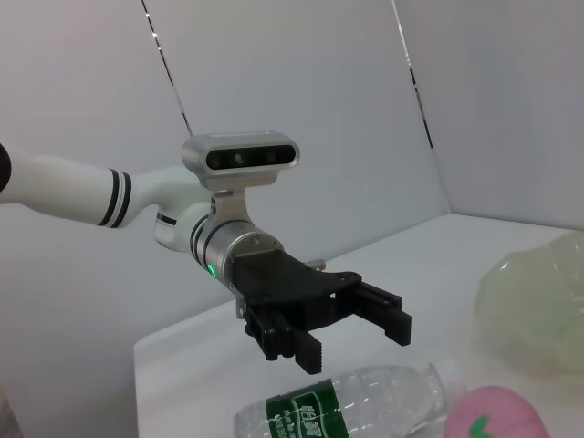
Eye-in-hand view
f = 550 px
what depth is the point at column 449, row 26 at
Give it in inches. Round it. 33 inches
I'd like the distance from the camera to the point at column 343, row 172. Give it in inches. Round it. 38 inches
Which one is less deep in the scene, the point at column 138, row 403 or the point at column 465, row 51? the point at column 138, row 403
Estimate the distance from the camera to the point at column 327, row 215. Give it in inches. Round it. 38 inches
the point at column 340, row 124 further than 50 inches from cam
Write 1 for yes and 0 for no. 0
